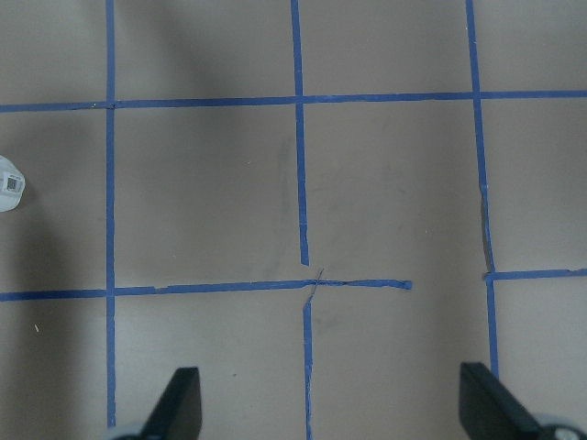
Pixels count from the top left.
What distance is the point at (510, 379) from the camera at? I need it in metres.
0.555 m.
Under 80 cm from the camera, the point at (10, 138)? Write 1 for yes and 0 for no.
1
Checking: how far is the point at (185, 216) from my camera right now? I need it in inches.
21.4 in.
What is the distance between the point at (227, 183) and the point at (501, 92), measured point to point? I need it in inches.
15.1 in.
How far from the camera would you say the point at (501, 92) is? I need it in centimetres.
56.8 cm.
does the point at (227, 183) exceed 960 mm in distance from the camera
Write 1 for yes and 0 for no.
0
